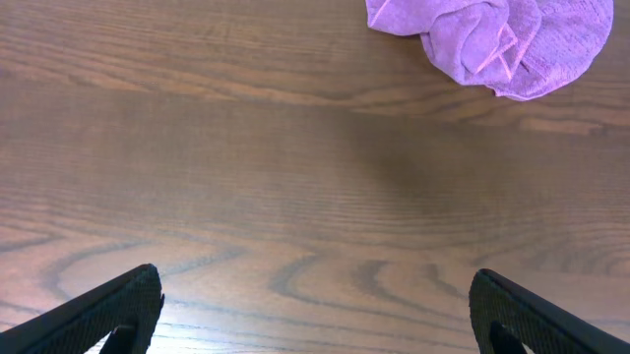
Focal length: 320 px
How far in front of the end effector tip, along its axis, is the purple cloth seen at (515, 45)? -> ~0.364 meters.
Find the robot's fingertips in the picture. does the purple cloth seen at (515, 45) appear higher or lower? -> Higher.
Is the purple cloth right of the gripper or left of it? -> Right.
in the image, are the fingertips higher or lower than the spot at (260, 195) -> Lower.
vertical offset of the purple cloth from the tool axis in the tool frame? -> Up 0.055 meters.
